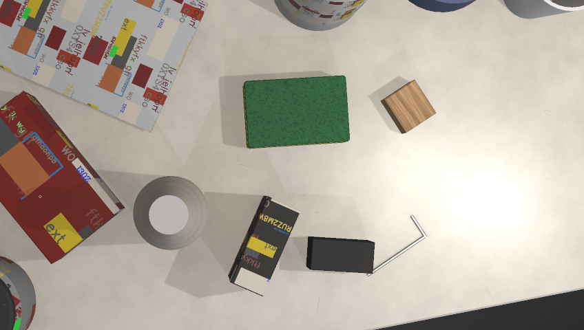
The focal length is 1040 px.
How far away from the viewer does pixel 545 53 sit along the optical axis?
3.233ft

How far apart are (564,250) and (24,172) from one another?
502 millimetres

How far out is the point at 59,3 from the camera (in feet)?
3.07

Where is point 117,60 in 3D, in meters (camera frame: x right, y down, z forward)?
(-0.158, -0.095, 0.940)

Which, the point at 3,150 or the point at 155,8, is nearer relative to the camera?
the point at 3,150

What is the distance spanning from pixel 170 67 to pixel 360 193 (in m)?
0.21

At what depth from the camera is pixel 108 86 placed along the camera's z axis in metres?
0.94

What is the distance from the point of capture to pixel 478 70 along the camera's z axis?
0.98 m

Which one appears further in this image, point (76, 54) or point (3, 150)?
point (76, 54)

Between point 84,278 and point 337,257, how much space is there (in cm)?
23.1

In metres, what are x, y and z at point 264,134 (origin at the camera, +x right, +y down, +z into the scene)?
(-0.025, -0.027, 0.929)

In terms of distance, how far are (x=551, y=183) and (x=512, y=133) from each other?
0.203ft

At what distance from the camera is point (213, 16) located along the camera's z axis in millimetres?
958

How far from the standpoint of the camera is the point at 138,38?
942 millimetres

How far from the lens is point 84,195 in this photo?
0.88 meters

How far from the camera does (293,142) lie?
0.93m

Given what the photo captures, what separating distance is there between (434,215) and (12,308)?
39.0cm

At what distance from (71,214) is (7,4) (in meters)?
0.21

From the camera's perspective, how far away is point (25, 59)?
0.93 m

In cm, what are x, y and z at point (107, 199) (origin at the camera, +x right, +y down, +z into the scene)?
(-15.7, 2.9, 88.1)
